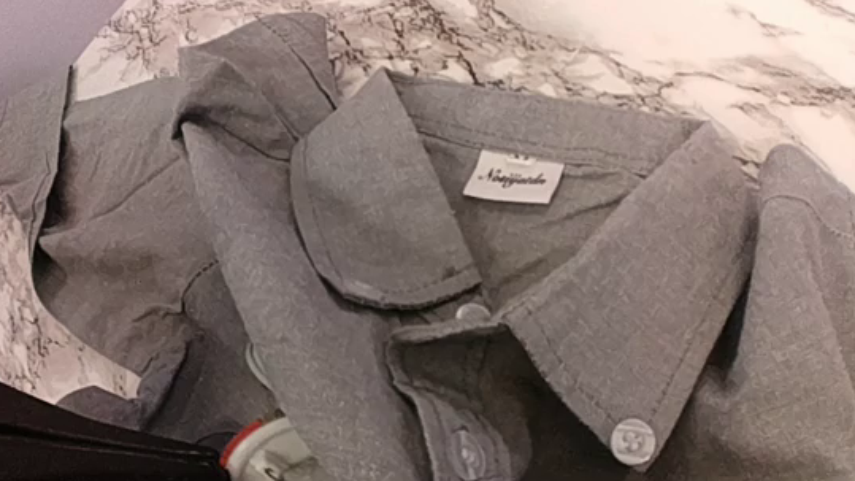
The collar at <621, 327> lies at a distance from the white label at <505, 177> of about 8.2 cm.
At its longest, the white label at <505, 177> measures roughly 3.1 cm.
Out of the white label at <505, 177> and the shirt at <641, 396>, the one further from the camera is the white label.
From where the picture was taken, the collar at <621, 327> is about 13.6 cm away.
